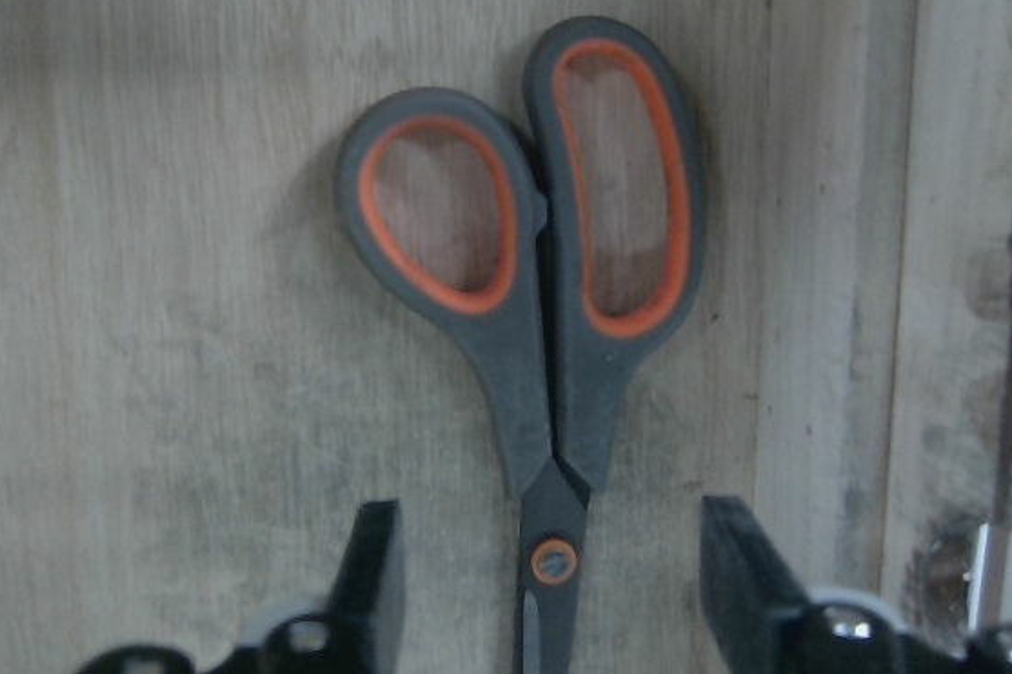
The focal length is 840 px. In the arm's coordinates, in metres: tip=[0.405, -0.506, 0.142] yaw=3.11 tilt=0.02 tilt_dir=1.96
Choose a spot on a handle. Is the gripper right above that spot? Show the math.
Handle: at (598, 347)
Going straight down, the gripper lands at: (540, 485)
Offset right in the image ~ 0.013 m
Offset up in the image ~ 0.031 m
Image right, in the arm's axes = (cos(yaw), sin(yaw)) = (cos(3.11), sin(3.11)) = (-1.000, 0.032)
Image up, in the arm's axes = (-sin(yaw), cos(yaw)) = (-0.032, -1.000)
Move = offset right * image right + offset up * image up = 0.013 * (-1.000, 0.032) + 0.031 * (-0.032, -1.000) = (-0.014, -0.031) m
Goal = tip + move = (0.405, -0.506) + (-0.014, -0.031) = (0.391, -0.537) m
Distance to move = sqrt((-0.014)**2 + (-0.031)**2) = 0.034 m
Lined up (within 0.02 m)? 0.034 >= 0.02, so no
